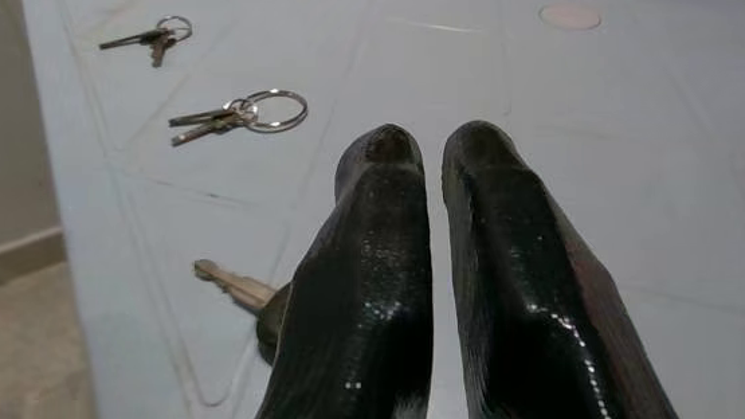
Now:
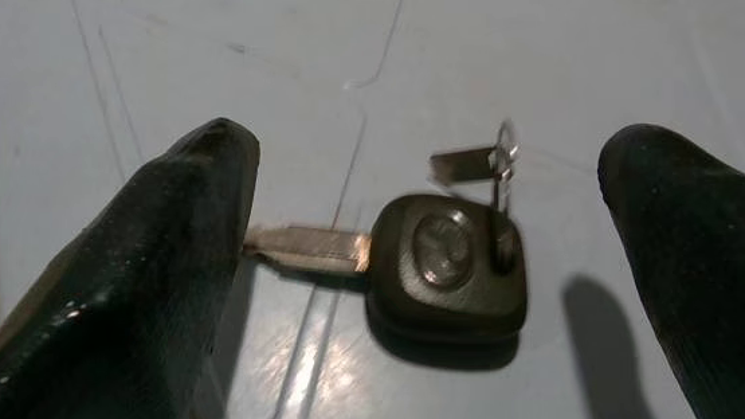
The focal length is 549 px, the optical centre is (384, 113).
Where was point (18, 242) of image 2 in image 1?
[93, 325]
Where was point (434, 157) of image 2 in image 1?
hidden
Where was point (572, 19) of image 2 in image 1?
[438, 139]
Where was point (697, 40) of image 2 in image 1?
[526, 141]
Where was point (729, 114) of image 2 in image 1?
hidden
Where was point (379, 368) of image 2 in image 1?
hidden
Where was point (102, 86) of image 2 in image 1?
[133, 231]
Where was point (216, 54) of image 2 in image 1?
[200, 200]
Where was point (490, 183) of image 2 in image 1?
hidden
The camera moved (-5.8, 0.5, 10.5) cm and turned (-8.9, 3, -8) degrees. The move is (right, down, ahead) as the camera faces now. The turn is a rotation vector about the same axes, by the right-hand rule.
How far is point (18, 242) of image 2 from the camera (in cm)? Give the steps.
Match in image 1: (93, 325)
Lens distortion: small
Corrected for the turn = (93, 325) rotated by (8.9, -3, 8) degrees = (47, 194)
Shift in y = 194 - 242 = -48 px
Pixels from centre = 194 - 113 = 81 px
Depth = (focal length · move down - pixels from centre · move ahead) / shift = (549 · 0.5 - 81 · 10.5) / (-48) = (274.5 - 850.5) / (-48) = -576 / (-48) = 12.0 cm
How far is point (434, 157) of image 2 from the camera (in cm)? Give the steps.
Match in image 1: hidden, so can't triangulate
Depth ≈ 15.0 cm
